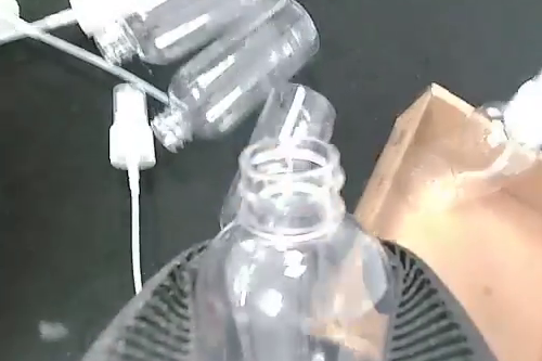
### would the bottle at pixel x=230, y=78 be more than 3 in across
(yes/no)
no

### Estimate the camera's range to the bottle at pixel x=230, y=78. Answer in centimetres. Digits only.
28.7

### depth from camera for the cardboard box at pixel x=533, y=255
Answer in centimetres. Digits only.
32.8

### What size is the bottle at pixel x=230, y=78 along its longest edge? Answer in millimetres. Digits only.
124

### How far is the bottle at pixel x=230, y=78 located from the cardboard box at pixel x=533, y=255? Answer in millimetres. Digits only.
227

